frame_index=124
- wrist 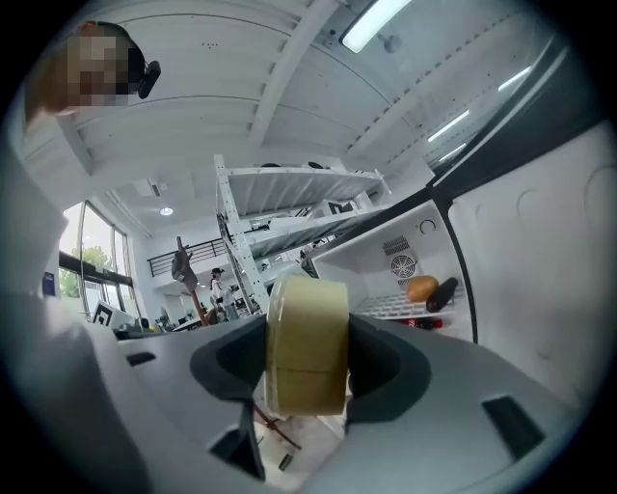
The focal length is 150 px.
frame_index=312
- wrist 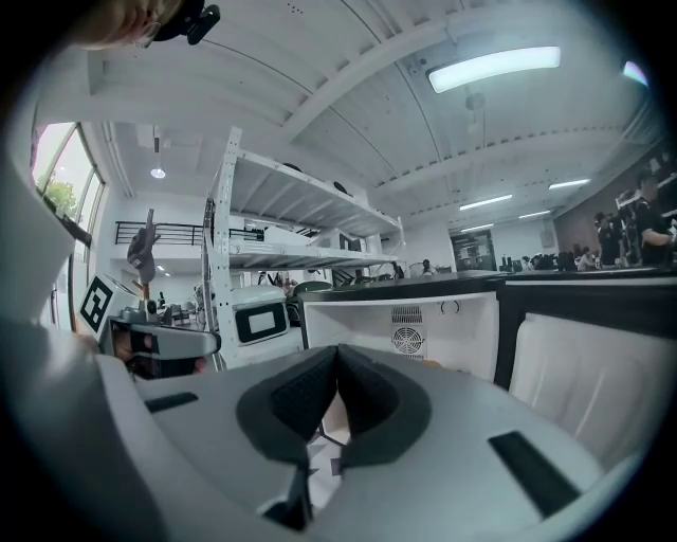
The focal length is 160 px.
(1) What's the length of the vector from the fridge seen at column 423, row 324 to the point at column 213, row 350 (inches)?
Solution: about 18.2in
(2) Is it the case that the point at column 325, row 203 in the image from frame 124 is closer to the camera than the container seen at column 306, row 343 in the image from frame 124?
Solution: no
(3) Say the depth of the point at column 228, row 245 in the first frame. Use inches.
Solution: about 41.2in
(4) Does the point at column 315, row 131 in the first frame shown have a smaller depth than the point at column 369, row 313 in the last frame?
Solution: no
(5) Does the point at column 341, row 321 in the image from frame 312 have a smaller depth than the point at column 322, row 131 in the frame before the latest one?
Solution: yes
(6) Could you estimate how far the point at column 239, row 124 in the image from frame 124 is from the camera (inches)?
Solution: about 50.5in
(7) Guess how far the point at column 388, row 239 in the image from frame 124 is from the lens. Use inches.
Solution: about 18.4in
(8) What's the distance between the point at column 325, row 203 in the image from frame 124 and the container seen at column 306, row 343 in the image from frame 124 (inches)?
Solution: about 50.0in
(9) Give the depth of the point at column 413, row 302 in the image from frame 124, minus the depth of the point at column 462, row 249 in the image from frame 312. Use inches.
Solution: -139.2in
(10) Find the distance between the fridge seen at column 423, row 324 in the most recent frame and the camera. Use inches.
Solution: about 15.7in
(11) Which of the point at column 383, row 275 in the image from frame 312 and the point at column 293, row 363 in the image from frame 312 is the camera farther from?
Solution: the point at column 383, row 275 in the image from frame 312
